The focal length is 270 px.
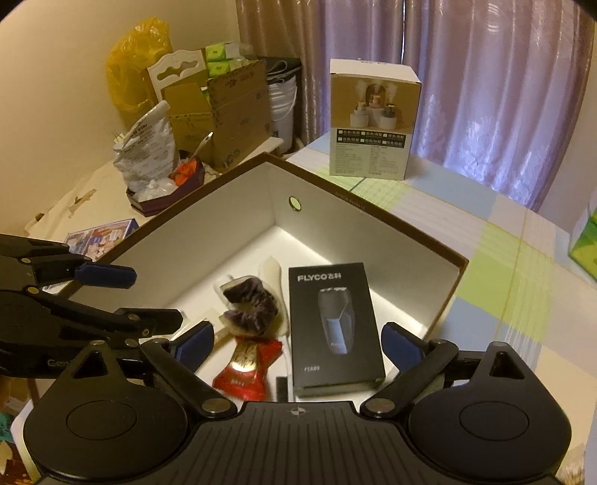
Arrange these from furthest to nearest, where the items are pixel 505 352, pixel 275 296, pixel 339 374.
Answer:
pixel 275 296 > pixel 339 374 > pixel 505 352

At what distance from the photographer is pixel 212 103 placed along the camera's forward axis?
0.790 metres

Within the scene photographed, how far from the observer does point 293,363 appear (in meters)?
0.210

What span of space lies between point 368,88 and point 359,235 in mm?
212

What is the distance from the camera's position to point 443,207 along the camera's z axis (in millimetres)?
378

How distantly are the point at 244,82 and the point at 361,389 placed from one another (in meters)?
0.978

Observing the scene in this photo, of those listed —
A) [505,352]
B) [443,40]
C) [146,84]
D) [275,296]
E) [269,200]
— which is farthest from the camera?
[146,84]

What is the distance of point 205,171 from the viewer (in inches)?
36.82

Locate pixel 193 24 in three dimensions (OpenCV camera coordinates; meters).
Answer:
(-0.509, -1.149, 0.971)

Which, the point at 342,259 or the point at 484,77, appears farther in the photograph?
the point at 484,77

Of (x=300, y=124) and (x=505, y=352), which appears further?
(x=300, y=124)

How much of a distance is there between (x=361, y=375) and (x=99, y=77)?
4.831 ft

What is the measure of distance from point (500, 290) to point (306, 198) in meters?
0.267

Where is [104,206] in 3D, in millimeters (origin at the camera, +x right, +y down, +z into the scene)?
(-742, -184, 890)

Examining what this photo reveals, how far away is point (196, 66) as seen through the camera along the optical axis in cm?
100.3

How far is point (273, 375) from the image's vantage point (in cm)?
24.0

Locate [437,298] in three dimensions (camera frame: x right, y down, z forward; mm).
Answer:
(126, 40, 223)

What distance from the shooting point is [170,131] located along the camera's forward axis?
0.844 m

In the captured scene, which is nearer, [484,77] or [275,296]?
[275,296]

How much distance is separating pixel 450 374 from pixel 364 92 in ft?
1.172

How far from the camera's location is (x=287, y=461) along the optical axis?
4.0cm

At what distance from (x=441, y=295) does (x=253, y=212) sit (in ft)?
0.765

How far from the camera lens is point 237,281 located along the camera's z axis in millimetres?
248
